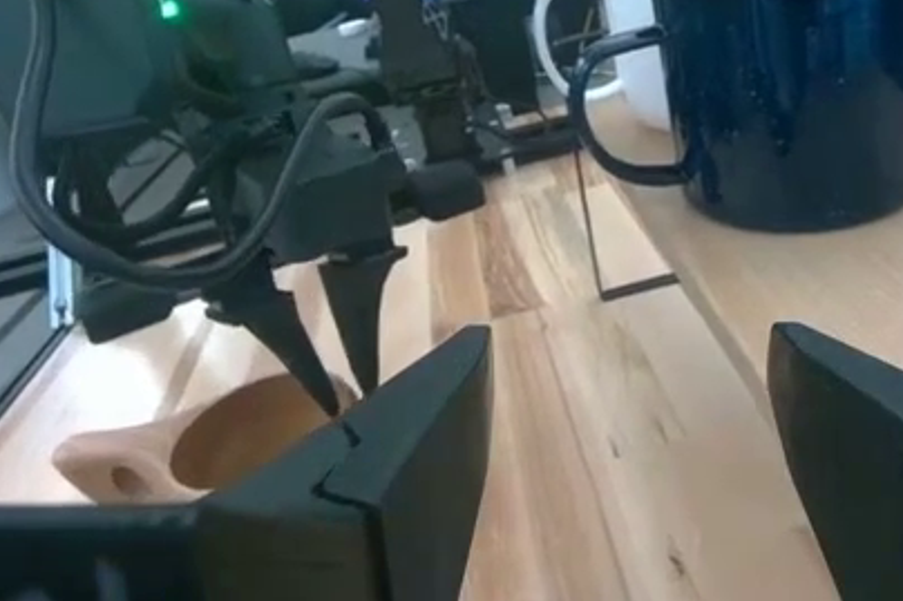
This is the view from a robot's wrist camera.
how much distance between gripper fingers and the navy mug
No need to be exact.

roughly 14 cm

